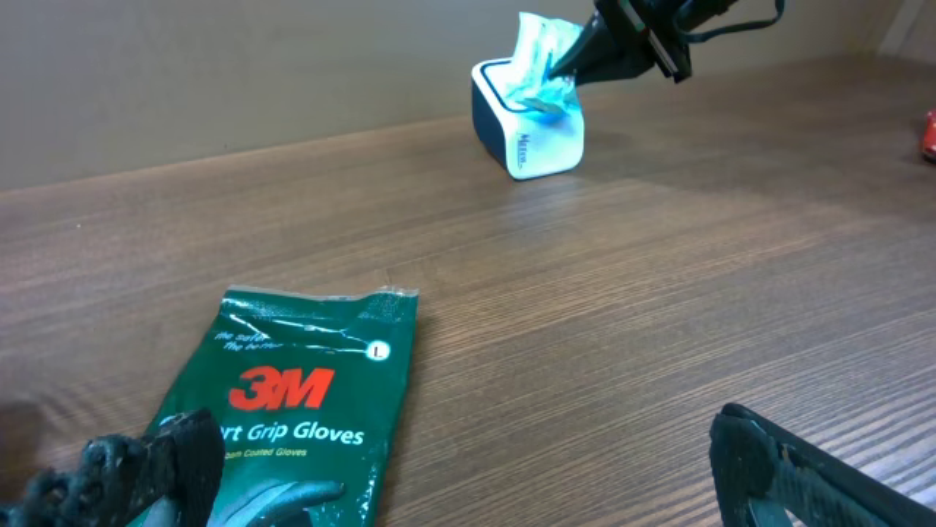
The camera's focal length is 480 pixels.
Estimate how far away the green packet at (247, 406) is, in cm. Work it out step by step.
Real size ≈ 13.6 cm
Edge pixels: (161, 406), (400, 408)
Size in the image = √((400 − 161)² + (408 − 406)²) = 239 px
Depth = focal length × real size ÷ size in the image = 480 × 13.6 ÷ 239 = 27.3 cm
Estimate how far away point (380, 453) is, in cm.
23.9
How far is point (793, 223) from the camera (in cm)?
41.9
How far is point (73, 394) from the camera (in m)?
0.287
